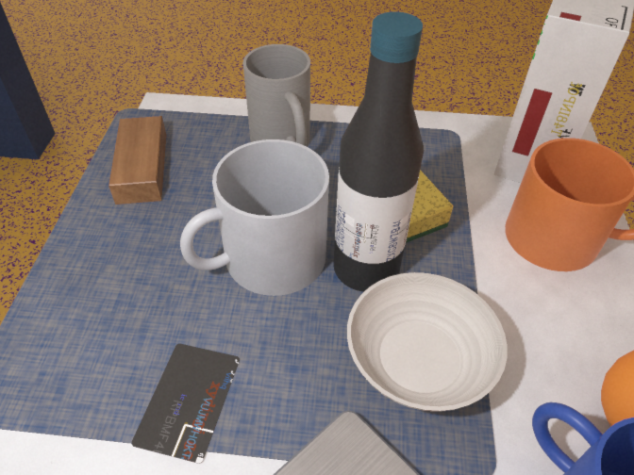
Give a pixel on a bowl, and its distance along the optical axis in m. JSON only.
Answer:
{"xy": [426, 341], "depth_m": 0.455}

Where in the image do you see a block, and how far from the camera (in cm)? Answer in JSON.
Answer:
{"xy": [139, 160], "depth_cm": 56.0}

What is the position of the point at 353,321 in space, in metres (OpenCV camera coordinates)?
(0.028, 0.065, 0.433)

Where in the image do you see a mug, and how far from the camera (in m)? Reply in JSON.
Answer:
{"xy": [267, 240], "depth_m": 0.433}

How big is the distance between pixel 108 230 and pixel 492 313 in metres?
0.354

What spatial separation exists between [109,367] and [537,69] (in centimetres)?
43.7

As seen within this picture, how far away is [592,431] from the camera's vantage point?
1.112 feet

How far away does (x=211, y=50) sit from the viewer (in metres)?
2.346

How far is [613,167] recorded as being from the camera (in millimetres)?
497

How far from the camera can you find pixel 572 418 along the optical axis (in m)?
0.345

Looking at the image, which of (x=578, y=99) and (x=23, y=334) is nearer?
(x=23, y=334)

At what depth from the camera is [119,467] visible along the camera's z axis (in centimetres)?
39.0

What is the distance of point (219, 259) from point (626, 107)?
2.106 meters

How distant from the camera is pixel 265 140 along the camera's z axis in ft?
1.554

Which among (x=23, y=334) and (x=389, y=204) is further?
(x=23, y=334)

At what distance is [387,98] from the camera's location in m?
0.359

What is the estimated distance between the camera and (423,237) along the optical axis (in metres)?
0.535

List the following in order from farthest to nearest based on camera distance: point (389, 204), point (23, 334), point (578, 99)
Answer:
point (578, 99), point (23, 334), point (389, 204)

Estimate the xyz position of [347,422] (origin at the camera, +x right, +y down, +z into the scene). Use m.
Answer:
(0.022, 0.131, 0.401)

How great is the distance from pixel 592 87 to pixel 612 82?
2019mm
